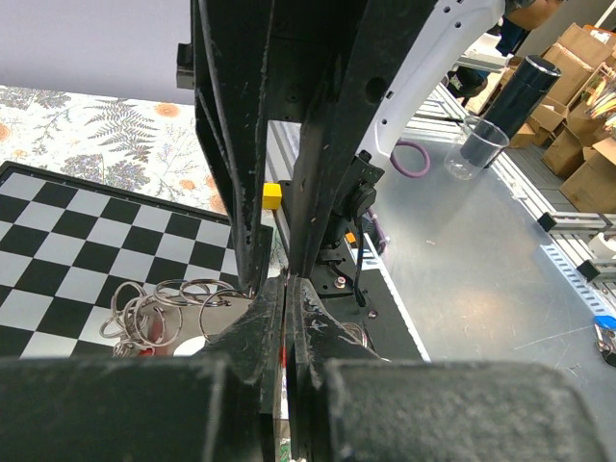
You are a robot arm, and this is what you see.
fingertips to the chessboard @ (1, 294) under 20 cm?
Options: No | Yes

No

